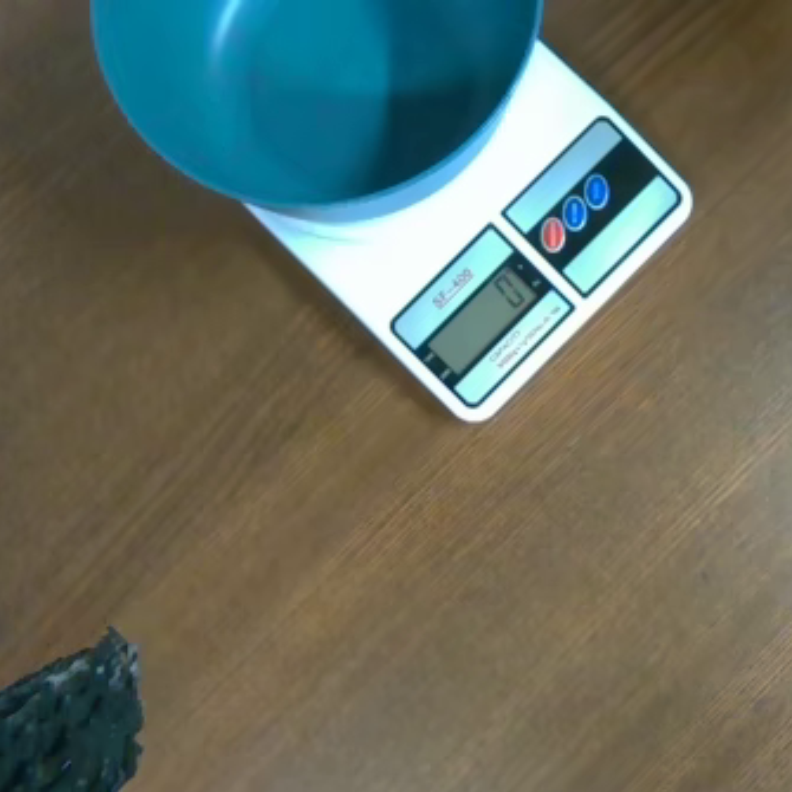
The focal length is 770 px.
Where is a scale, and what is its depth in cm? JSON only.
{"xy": [476, 273], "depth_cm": 35.3}
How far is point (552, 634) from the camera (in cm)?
35.8
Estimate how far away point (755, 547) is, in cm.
36.0
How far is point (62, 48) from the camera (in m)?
0.390
